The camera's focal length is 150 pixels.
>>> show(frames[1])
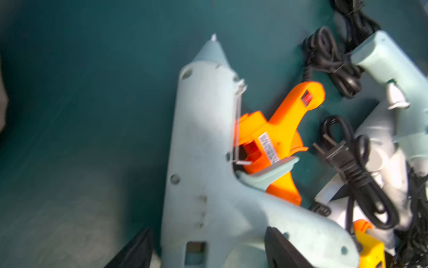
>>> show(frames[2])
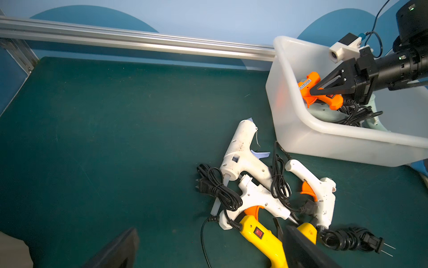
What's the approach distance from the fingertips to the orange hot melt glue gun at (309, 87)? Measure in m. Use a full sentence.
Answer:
Depth-wise, along the approach, the orange hot melt glue gun at (309, 87) lies in front of the fingers by 0.310 meters.
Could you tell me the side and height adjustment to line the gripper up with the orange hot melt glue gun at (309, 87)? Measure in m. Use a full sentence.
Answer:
In the wrist camera view, aligning the jaws with the orange hot melt glue gun at (309, 87) takes a move of 0.232 meters to the right and 0.035 meters up.
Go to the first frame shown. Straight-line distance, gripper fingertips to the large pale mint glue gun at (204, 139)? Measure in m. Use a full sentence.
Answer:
Measured at the fingertips, my distance to the large pale mint glue gun at (204, 139) is 0.052 meters.
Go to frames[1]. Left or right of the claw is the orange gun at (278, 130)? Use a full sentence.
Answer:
Horizontally, the orange gun at (278, 130) is offset from the gripper to the right.
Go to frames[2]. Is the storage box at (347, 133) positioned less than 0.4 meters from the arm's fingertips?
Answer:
yep
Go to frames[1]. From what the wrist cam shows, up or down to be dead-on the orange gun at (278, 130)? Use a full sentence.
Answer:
To line up on the orange gun at (278, 130), the camera view shows the gripper should go up.
